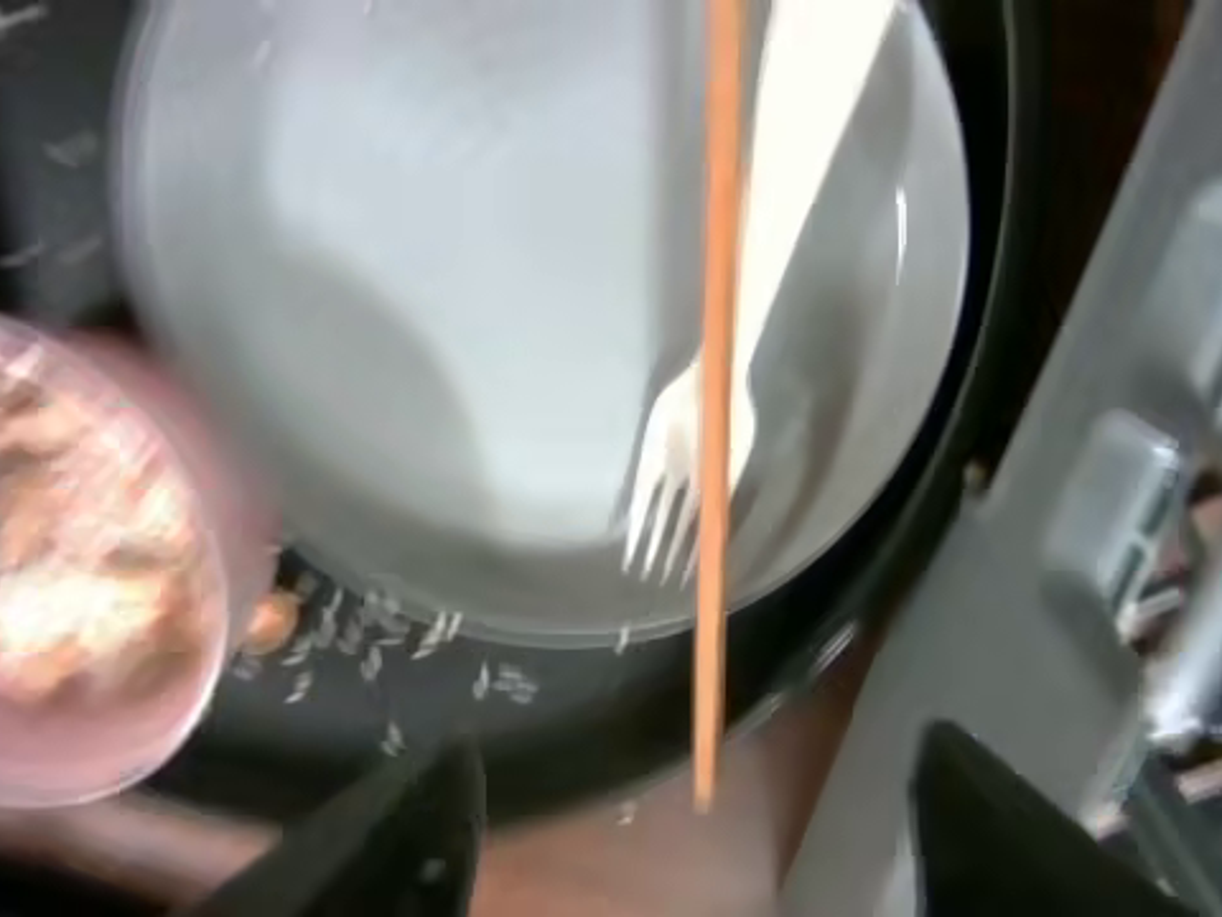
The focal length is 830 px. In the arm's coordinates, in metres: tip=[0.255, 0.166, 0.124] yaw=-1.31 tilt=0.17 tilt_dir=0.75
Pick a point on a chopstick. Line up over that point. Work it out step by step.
Chopstick: pixel (716, 383)
Going straight down, the gripper lands at: (719, 480)
Gap right in the image ≈ -0.001 m
Gap up in the image ≈ 0.025 m
Image right, in the arm's axes = (cos(yaw), sin(yaw)) = (cos(-1.31), sin(-1.31)) = (0.258, -0.966)
Image up, in the arm's axes = (-sin(yaw), cos(yaw)) = (0.966, 0.258)
Move = gap right · image right + gap up · image up = -0.001 · (0.258, -0.966) + 0.025 · (0.966, 0.258) = (0.024, 0.007) m
New position = tip + move = (0.255, 0.166) + (0.024, 0.007) = (0.279, 0.173) m
Distance to move = √(0.024² + 0.007²) = 0.025 m
Lined up before the move (within 0.02 m)? 0.025 ≥ 0.02, so no
